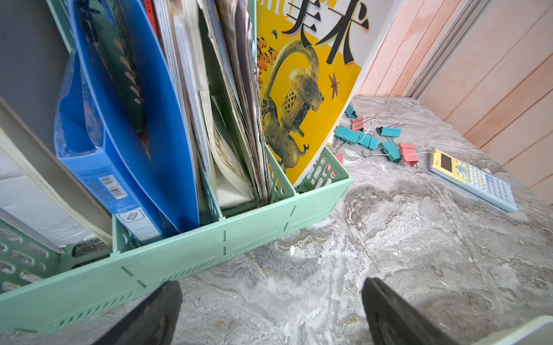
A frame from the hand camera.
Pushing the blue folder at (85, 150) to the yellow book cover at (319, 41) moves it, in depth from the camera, farther
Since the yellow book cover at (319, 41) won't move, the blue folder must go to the right in the image to meet it.
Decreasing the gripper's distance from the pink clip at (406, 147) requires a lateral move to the right.
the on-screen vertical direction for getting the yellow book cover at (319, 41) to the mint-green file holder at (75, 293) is down
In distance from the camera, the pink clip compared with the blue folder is farther.
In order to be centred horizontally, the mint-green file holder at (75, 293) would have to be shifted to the right.
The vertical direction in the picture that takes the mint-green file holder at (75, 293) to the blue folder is up.
